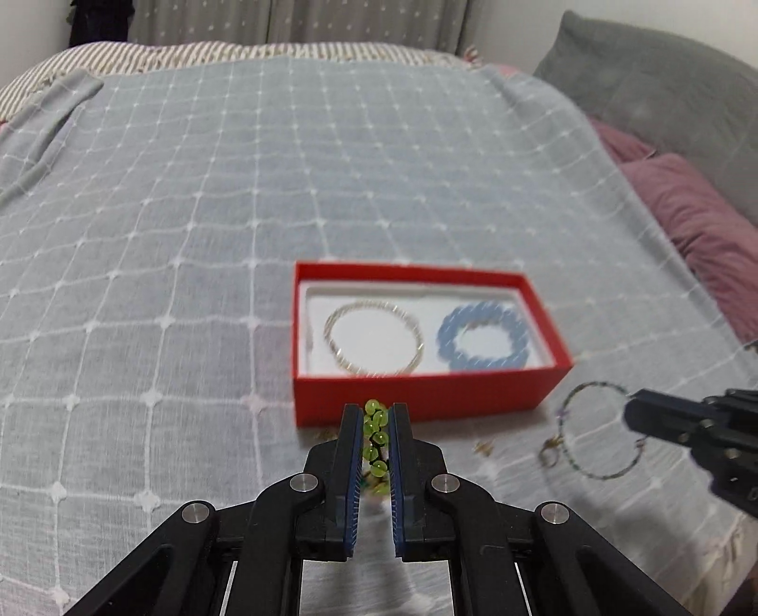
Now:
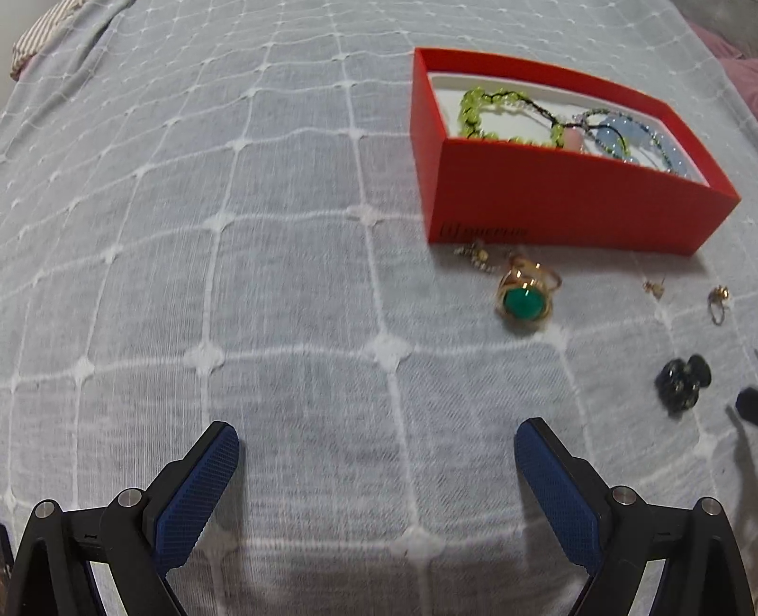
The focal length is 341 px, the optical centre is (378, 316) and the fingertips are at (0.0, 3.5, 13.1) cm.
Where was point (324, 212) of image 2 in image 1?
[225, 400]
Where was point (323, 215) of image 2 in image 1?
[223, 403]
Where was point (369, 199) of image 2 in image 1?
[257, 388]
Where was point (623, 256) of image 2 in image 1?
[459, 424]
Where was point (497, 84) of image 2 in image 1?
[363, 289]
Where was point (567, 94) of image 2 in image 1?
[429, 288]
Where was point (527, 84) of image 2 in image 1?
[391, 284]
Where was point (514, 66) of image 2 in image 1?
[380, 270]
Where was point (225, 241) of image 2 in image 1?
[156, 416]
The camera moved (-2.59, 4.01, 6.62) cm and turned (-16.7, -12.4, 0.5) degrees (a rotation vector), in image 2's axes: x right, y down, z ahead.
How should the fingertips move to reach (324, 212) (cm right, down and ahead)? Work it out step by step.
Match in image 1: (225, 400)
Lens distortion: too large to triangulate
Depth by eye ~ 14.8 cm
Right of the camera ~ -2.4 cm
Down from the camera ~ -4.7 cm
From the fingertips = (right, down, depth) - fingertips = (-2.4, -4.7, 14.8) - (0.0, 3.5, 13.1) = (-2.4, -8.2, 1.7) cm
Between the fingers? no
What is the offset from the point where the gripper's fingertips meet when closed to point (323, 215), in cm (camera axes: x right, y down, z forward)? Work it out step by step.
Match in image 1: (223, 403)
Lens distortion: too large to triangulate
Depth by eye ~ 14.8 cm
Right of the camera ~ -2.5 cm
Down from the camera ~ -4.6 cm
From the fingertips = (right, down, depth) - fingertips = (-2.5, -4.6, 14.8) - (0.0, 3.5, 13.1) = (-2.5, -8.1, 1.7) cm
Between the fingers? no
